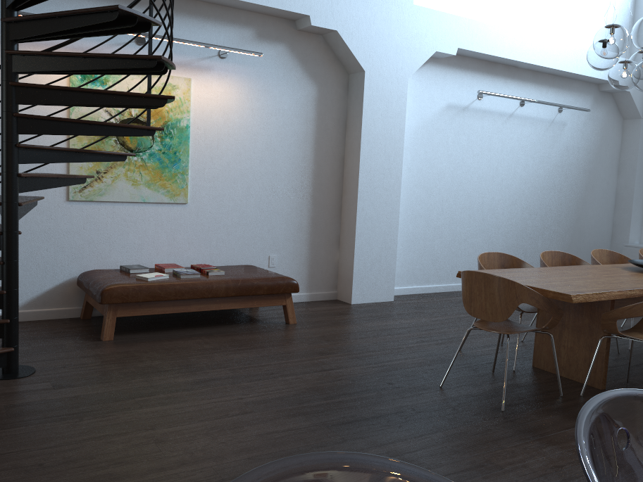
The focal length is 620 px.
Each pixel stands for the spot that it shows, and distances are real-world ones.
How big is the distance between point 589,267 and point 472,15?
4.03 metres

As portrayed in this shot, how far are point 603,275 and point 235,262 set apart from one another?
138 inches

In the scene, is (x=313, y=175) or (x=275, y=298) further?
(x=313, y=175)

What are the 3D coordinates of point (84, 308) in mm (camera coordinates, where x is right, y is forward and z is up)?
(-2119, 5602, -606)

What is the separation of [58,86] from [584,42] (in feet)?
25.2

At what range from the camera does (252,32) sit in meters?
6.30

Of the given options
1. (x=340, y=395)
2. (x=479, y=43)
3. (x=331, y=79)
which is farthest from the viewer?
(x=479, y=43)

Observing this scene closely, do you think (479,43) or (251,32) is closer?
(251,32)

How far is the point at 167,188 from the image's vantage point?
600 cm

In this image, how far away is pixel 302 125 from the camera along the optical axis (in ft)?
22.0

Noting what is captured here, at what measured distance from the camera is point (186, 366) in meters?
4.40

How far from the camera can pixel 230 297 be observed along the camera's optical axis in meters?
5.54

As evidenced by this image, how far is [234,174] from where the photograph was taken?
20.9 feet

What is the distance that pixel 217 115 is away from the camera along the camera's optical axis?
6.20 metres

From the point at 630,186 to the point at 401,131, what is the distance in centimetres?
467

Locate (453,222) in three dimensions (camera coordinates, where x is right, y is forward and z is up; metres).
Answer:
(1.70, 8.05, 0.25)

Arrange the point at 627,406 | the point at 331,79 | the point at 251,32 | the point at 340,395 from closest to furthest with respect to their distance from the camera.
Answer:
the point at 627,406
the point at 340,395
the point at 251,32
the point at 331,79

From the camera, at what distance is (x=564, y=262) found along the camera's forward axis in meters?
5.73

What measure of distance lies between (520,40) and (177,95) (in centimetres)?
449

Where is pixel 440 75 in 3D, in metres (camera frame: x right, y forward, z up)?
(1.46, 7.66, 2.03)

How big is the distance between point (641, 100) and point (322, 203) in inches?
224

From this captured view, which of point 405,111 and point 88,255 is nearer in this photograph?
point 88,255

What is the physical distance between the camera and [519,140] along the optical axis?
8531 mm
